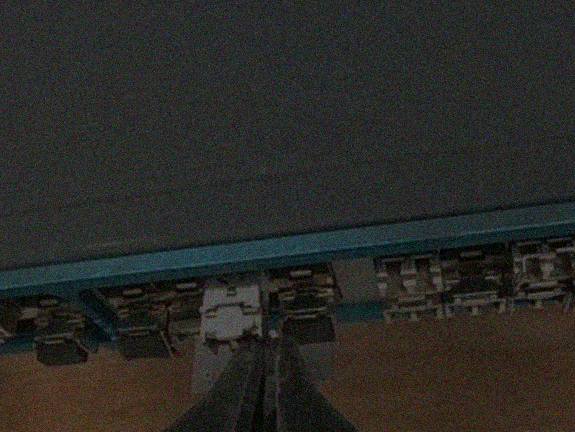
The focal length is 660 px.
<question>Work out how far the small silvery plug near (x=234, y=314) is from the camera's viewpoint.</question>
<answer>roughly 0.144 meters</answer>
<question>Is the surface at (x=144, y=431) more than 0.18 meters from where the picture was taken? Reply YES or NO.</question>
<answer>YES</answer>
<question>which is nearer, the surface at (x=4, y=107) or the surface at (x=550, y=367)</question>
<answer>the surface at (x=4, y=107)</answer>
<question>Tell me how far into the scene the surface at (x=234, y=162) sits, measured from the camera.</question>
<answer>roughly 0.159 meters</answer>
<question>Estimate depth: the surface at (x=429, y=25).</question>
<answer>roughly 0.167 meters</answer>
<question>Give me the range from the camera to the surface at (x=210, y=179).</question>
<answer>roughly 0.157 meters</answer>
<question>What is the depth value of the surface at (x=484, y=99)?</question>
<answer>roughly 0.151 meters</answer>
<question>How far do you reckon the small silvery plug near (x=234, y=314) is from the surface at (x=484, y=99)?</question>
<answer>roughly 0.075 meters</answer>
